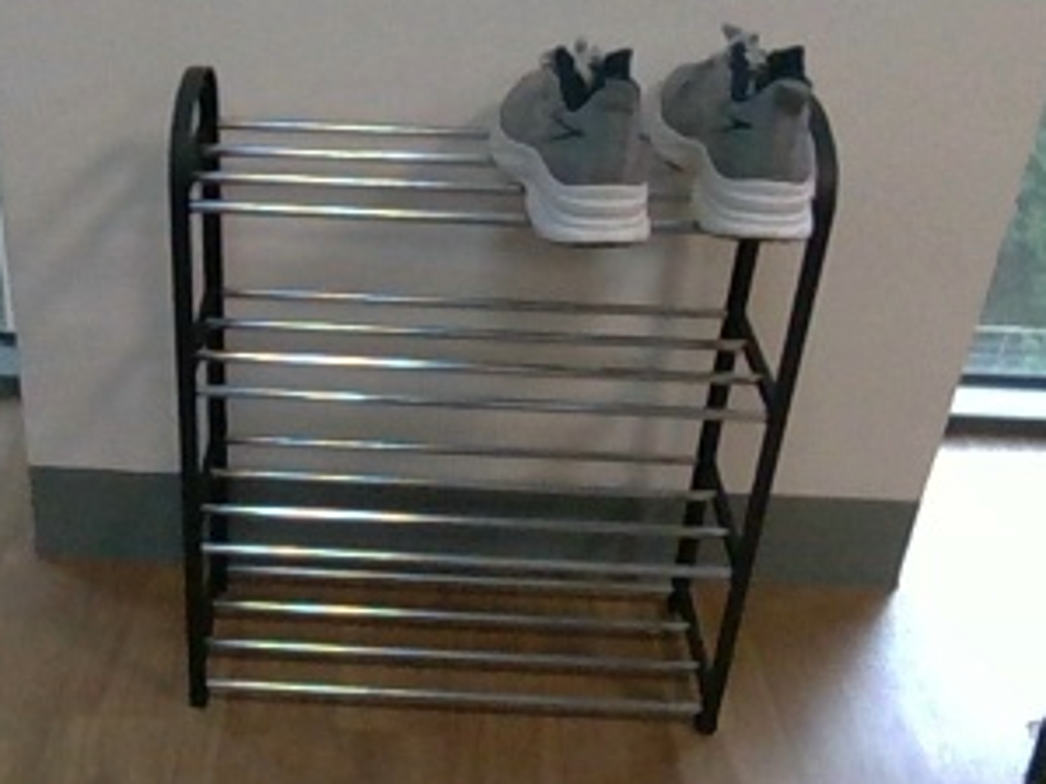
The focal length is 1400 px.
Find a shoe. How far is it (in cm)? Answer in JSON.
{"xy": [561, 134], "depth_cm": 99.7}
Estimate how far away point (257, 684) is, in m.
1.218
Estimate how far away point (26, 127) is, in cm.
117.4
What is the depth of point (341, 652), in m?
1.237
